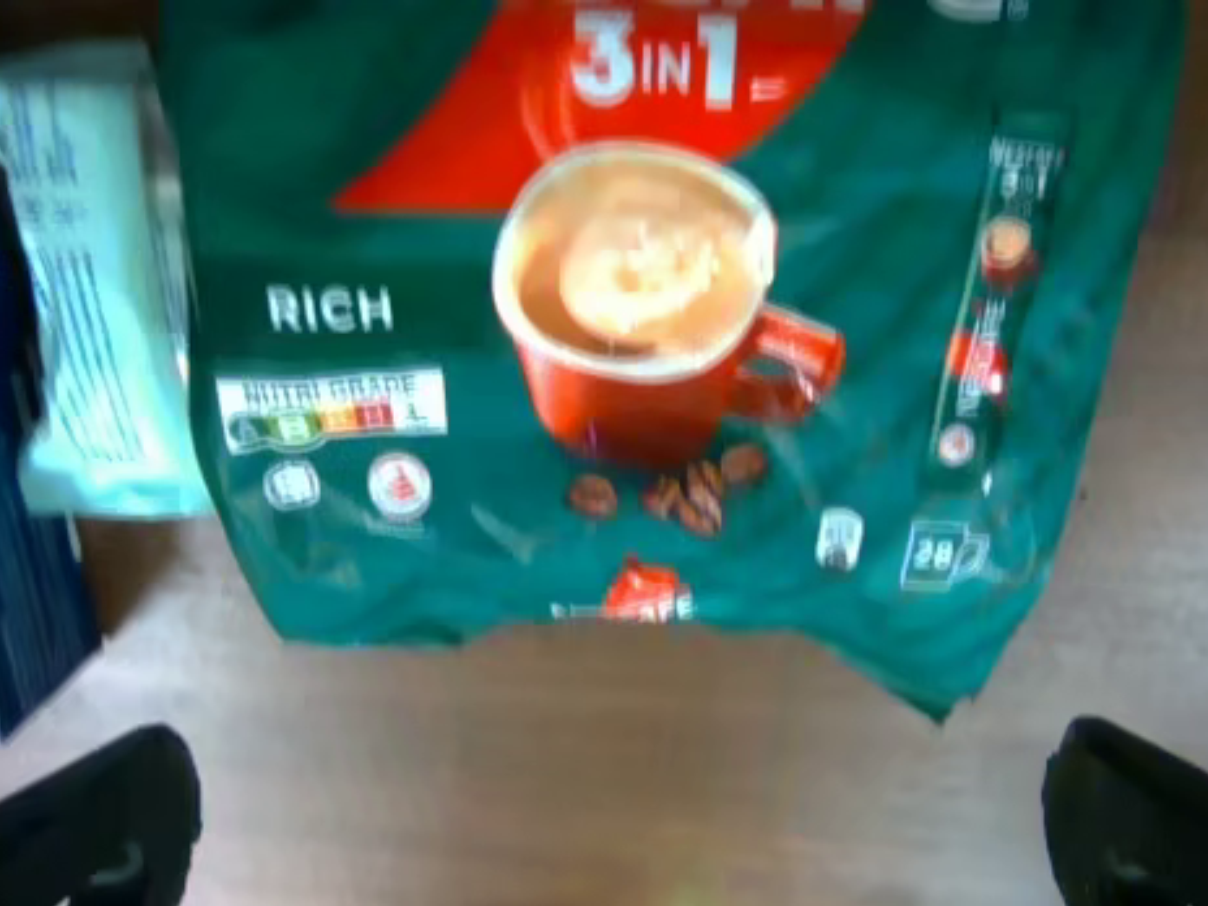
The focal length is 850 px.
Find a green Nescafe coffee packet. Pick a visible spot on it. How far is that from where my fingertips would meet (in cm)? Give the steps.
Where the fingertips would meet: at (631, 769), depth ≈ 9.5 cm
Green Nescafe coffee packet: at (665, 269), depth ≈ 17.3 cm
Forward = object depth - fingertip depth = 17.3 - 9.5 = 7.8 cm
Right of the fingertips ≈ 0.6 cm
Down from the fingertips ≈ -7.5 cm
Total distance = √(forward² + right² + down²) = √(7.8² + 0.6² + (-7.5)²) = 10.8 cm
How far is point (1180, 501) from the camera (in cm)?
26.1
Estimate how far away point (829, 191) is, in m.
0.165
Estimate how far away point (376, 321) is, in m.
0.173
